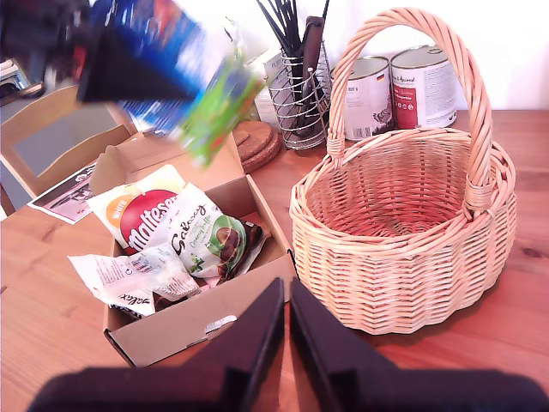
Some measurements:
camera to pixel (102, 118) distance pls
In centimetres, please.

102.4 centimetres

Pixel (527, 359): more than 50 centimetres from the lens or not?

No

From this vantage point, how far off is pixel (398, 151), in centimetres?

43.9 centimetres

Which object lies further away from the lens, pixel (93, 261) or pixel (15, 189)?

Pixel (15, 189)

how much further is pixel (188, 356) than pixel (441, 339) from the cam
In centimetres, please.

5.8 centimetres

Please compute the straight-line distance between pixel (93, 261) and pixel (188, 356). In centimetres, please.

14.0 centimetres

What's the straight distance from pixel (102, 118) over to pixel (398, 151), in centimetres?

85.5 centimetres

